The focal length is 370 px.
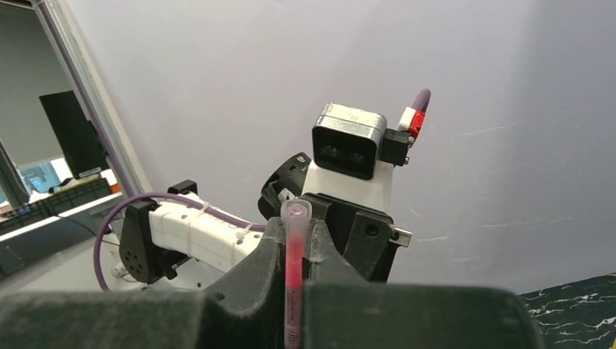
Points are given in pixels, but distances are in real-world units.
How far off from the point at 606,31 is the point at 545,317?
19.57 inches

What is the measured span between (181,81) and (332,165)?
60.1 cm

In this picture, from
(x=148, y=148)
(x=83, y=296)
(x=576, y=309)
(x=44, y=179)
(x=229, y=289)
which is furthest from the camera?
(x=44, y=179)

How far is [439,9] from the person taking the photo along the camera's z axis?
64.5 cm

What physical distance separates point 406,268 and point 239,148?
1.388 ft

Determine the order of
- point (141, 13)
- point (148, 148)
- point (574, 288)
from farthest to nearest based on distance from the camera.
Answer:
point (148, 148)
point (141, 13)
point (574, 288)

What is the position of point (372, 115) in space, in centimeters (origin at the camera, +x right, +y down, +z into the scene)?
(3.9, -3.6, 22.5)

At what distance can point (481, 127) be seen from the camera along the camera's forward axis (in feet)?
2.22

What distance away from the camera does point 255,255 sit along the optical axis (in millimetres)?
102

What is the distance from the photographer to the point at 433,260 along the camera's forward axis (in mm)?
744

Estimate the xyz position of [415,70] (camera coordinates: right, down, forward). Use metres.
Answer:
(0.196, -0.189, 0.675)

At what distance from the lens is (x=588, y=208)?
0.68m

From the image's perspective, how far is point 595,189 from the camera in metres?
0.67

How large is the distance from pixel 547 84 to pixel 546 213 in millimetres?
241

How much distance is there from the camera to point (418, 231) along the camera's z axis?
738mm

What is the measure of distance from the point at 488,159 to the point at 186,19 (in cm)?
63.3

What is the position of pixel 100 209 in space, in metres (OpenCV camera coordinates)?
(-0.515, 0.088, 0.933)

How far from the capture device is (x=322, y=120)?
0.742 feet

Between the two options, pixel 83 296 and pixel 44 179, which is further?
pixel 44 179

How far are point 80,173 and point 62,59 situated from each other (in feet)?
0.91

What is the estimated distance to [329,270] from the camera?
0.294 ft

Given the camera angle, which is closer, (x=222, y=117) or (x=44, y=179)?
(x=222, y=117)

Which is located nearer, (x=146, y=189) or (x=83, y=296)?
(x=83, y=296)
